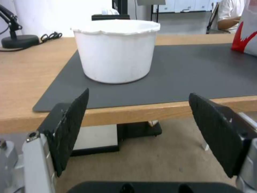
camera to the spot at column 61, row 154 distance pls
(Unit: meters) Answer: approx. 0.083 meters
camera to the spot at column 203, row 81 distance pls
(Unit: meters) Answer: approx. 0.350 meters
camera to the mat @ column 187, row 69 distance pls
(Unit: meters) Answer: approx. 0.409 meters
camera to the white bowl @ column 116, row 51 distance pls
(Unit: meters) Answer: approx. 0.285 meters
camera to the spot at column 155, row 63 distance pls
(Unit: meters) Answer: approx. 0.447 meters
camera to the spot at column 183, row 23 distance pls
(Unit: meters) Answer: approx. 3.036 meters
